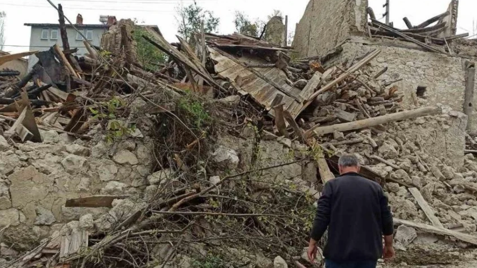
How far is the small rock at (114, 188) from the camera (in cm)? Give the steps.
Edges: (103, 187), (126, 189)
Real size ≈ 27.5 cm
Size in pixels = √((126 - 103)² + (189 - 187)²) = 23 px
Focal length ≈ 400 px
Distance = focal length · real size / size in pixels = 400 · 27.5 / 23 = 478.3 cm
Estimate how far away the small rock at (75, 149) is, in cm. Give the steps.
Edges: (65, 146), (90, 152)
Real size ≈ 31.7 cm
Size in pixels = √((90 - 65)² + (152 - 146)²) = 26 px
Distance = focal length · real size / size in pixels = 400 · 31.7 / 26 = 487.7 cm
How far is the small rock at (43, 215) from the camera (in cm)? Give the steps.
Edges: (34, 220), (56, 220)
Real size ≈ 23.9 cm
Size in pixels = 56 - 34 = 22 px
Distance = focal length · real size / size in pixels = 400 · 23.9 / 22 = 434.5 cm
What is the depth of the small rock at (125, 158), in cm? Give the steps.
Edges: (112, 158), (138, 160)
Real size ≈ 33.1 cm
Size in pixels = √((138 - 112)² + (160 - 158)²) = 26 px
Distance = focal length · real size / size in pixels = 400 · 33.1 / 26 = 509.2 cm
